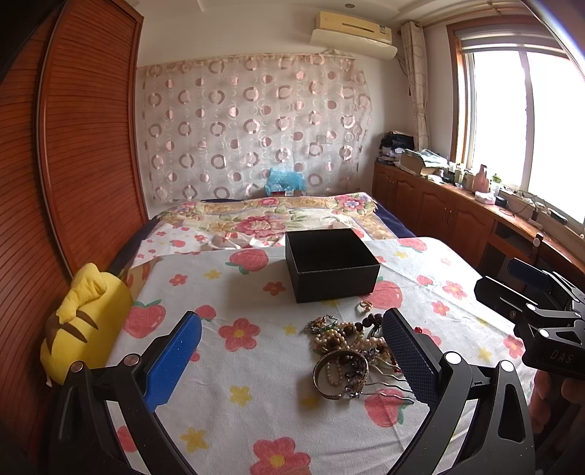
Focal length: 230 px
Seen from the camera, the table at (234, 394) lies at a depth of 0.20 meters.
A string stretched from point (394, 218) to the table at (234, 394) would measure 1.37 meters.
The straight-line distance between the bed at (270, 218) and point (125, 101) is 1.14 meters.
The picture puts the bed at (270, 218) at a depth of 1.32 meters.
